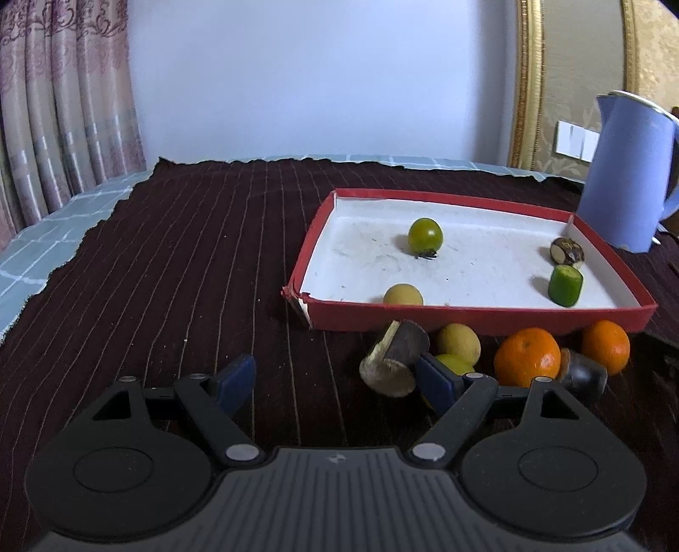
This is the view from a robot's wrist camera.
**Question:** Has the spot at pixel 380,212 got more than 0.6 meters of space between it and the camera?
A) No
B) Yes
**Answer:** A

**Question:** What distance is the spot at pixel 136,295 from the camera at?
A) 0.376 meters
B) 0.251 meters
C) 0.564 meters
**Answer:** B

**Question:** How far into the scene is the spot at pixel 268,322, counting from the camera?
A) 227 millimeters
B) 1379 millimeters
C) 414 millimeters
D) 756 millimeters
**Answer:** A

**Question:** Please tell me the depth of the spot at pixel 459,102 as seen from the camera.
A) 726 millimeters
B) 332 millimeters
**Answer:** A

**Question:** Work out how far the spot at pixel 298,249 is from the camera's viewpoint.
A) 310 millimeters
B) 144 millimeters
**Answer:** A

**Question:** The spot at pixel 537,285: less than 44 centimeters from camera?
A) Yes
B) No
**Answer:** A

